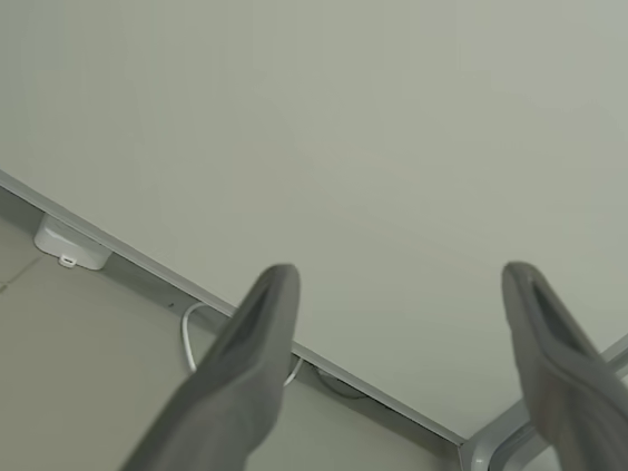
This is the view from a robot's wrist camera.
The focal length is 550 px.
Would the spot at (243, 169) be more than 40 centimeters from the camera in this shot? Yes
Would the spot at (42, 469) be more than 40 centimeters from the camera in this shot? Yes
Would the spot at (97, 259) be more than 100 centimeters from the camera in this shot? No
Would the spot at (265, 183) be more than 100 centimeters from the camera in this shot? No
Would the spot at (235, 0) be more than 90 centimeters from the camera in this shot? No
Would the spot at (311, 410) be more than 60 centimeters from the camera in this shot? Yes
